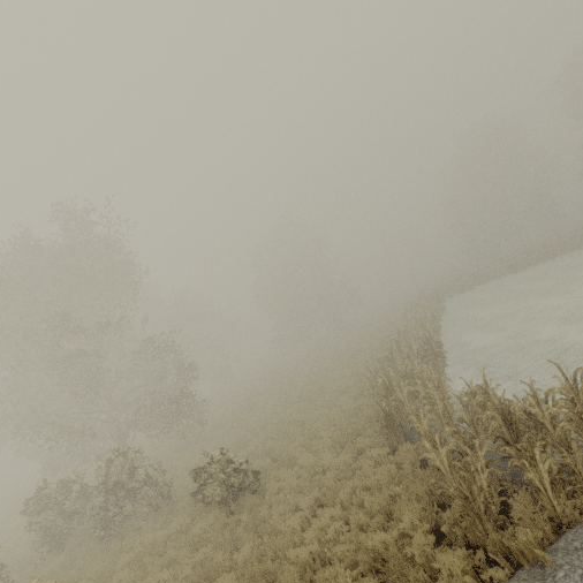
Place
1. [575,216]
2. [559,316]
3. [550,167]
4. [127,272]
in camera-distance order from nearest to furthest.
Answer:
[559,316] < [127,272] < [550,167] < [575,216]

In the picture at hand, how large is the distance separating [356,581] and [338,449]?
5922 mm

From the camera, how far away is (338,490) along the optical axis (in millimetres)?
9435

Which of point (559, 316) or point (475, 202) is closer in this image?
point (559, 316)

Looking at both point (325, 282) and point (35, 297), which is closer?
point (35, 297)

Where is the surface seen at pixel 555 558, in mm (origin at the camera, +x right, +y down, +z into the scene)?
(3783, 3838, 5110)

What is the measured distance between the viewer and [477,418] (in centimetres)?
952

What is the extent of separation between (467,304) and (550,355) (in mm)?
18904

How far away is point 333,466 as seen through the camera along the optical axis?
37.7 feet

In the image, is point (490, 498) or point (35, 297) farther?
point (35, 297)

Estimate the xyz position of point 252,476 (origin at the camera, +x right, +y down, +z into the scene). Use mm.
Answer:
(-1280, 6122, 11760)

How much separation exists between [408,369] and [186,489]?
10.6 m

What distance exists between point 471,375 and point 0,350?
25.7 metres

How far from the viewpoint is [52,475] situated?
2664 centimetres

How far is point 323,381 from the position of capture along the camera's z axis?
24313mm

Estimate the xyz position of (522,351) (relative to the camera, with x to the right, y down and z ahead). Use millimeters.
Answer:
(9724, 2617, 15550)

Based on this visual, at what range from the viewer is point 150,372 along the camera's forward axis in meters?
24.2

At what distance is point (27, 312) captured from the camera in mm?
19892

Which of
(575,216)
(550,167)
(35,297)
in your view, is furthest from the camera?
(575,216)

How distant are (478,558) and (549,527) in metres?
1.23

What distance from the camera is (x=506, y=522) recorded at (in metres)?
6.63
